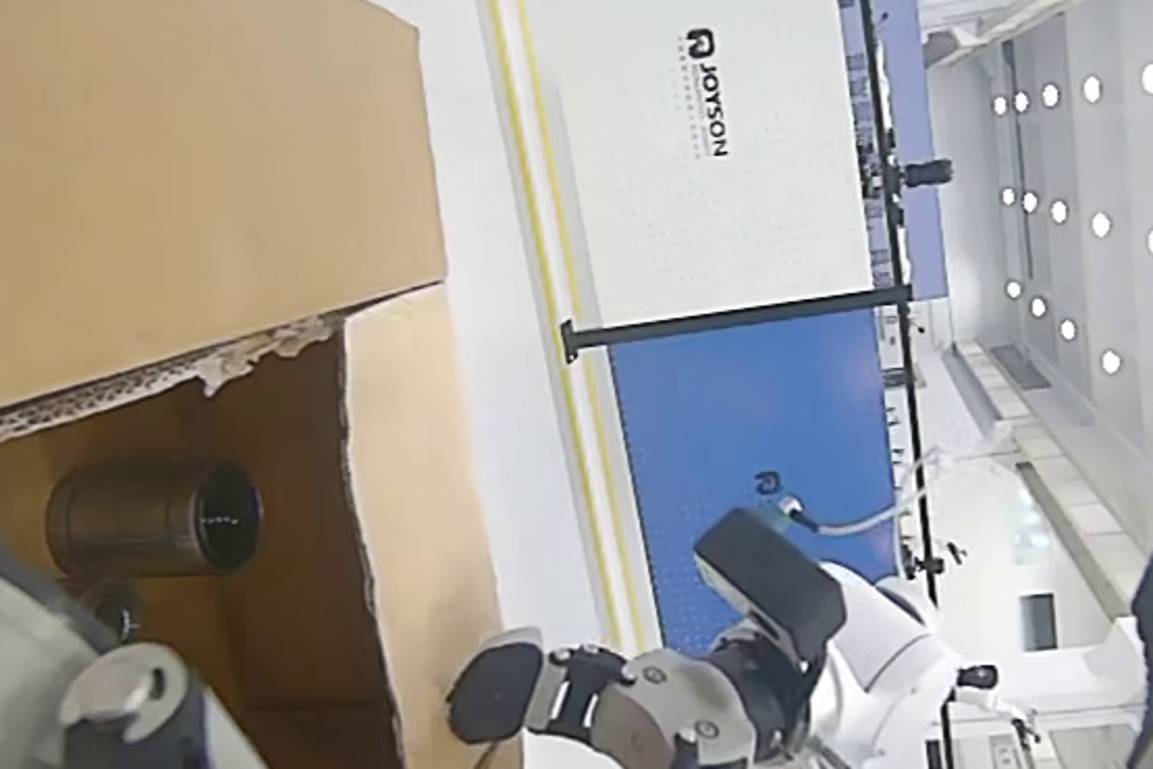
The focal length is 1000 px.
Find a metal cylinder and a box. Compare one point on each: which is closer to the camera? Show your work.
Metal cylinder: pixel (117, 520), depth ≈ 40.8 cm
Box: pixel (154, 154), depth ≈ 26.1 cm
Compare the depths: 26.1 < 40.8
Closer to the camera: box
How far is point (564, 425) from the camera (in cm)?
334.4
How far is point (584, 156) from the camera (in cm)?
316.7
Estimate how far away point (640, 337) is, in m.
3.301
